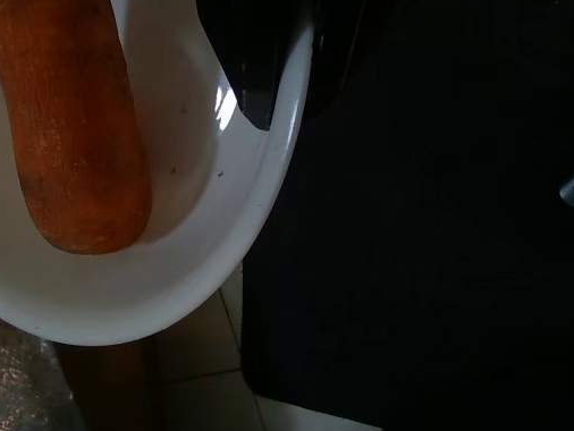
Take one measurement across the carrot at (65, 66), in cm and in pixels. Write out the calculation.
Physical size ≈ 2.9 cm
Edge pixels: (1, 84), (123, 51)
Size in the image = √((123 − 1)² + (84 − 51)²) = 126 px
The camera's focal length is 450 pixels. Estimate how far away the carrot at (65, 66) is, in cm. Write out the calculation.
Depth = focal length × physical size ÷ size in the image = 450 × 2.9 ÷ 126 = 10.4 cm
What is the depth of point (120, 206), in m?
0.110
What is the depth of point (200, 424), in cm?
85.8
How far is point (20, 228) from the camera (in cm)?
13.0
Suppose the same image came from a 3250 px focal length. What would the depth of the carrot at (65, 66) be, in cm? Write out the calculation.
Depth = focal length × physical size ÷ size in the image = 3250 × 2.9 ÷ 126 = 74.8 cm
